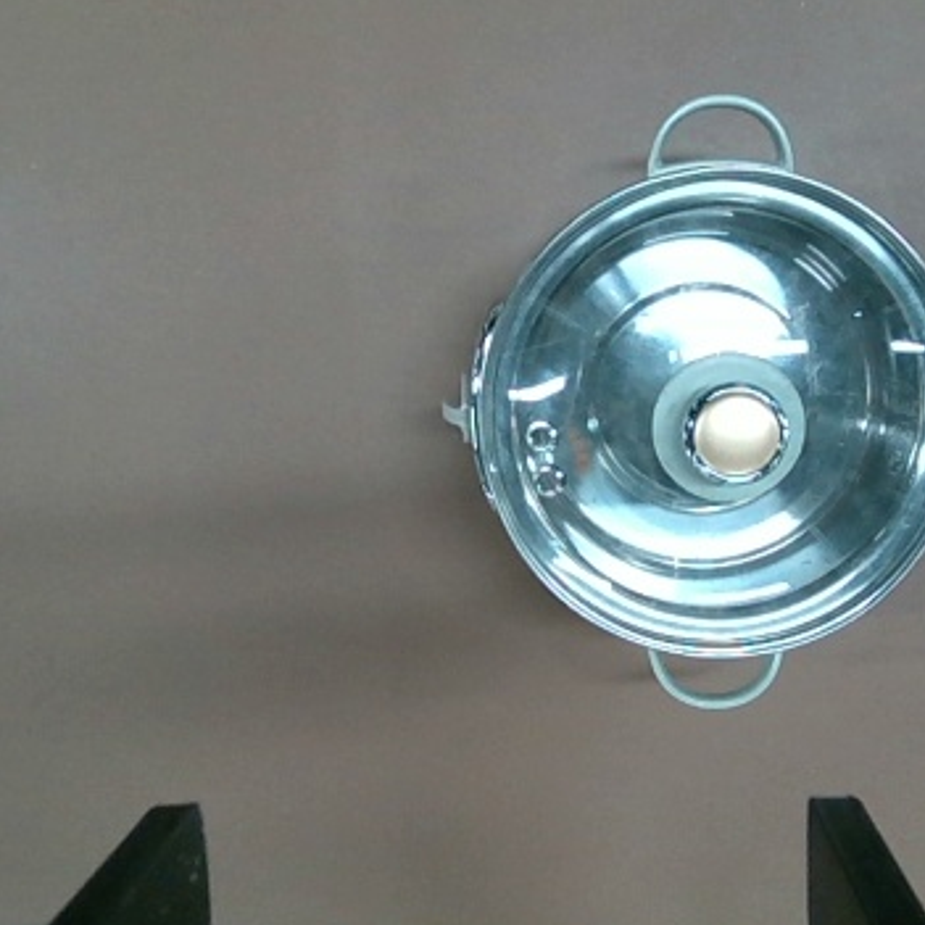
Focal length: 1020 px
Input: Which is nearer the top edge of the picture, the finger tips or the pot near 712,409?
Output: the pot near 712,409
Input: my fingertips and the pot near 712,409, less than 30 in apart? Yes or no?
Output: yes
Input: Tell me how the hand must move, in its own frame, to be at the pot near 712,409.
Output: 2.9 in to the right, 1.7 in up and 11.6 in forward
